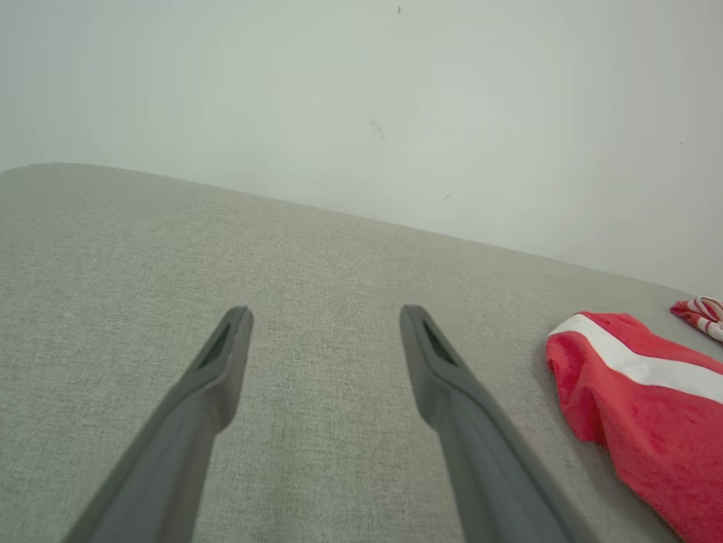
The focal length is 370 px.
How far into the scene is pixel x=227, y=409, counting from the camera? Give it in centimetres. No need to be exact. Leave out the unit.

8

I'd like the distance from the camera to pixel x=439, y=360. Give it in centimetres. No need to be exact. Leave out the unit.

8

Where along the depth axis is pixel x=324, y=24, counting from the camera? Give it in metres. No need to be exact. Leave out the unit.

0.51

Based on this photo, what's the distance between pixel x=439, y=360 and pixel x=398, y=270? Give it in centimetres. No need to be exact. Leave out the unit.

26

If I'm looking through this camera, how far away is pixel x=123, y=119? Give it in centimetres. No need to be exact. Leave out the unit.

54

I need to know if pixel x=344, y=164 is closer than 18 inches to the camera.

no

